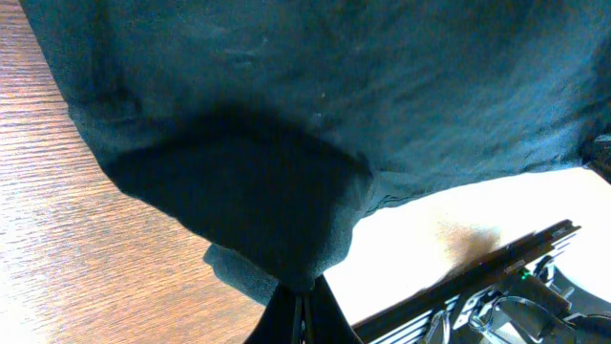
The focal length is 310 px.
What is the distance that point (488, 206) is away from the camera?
33.0 cm

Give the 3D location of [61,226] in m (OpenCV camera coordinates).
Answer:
(-0.105, 0.023, 0.131)

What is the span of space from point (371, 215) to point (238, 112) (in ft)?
0.442

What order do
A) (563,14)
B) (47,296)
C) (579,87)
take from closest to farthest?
(47,296) → (563,14) → (579,87)

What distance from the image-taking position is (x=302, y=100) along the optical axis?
16.0 centimetres

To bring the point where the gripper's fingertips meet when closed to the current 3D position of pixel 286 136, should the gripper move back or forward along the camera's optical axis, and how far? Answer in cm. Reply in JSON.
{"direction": "forward", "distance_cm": 6.8}

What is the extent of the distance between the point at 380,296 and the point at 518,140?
0.199 meters

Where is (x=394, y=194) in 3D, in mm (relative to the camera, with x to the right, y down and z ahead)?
(67, 16, 235)

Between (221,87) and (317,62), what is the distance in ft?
0.158

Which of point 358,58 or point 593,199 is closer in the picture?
point 358,58

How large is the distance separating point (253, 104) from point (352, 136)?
0.065 metres

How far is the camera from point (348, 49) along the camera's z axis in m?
0.156

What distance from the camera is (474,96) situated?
0.221 m

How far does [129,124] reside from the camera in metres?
0.124

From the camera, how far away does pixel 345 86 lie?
167 mm

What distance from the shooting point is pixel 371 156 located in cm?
20.1

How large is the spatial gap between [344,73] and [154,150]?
100 millimetres

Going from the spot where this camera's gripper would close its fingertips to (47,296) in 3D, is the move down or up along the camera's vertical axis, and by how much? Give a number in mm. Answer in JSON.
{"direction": "down", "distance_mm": 24}

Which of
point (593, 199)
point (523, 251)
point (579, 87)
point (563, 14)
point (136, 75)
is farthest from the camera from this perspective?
point (593, 199)

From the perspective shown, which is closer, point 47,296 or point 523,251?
point 47,296

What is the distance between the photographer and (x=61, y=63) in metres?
0.103

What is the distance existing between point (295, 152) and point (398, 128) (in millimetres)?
78

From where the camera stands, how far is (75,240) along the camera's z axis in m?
0.137

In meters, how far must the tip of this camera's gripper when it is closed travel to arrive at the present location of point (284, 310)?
0.029

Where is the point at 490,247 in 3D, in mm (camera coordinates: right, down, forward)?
(237, 97, 397)

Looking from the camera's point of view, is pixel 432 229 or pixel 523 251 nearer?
pixel 432 229

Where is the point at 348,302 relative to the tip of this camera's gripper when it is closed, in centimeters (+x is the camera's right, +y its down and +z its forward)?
(4.0, 8.6, 19.2)
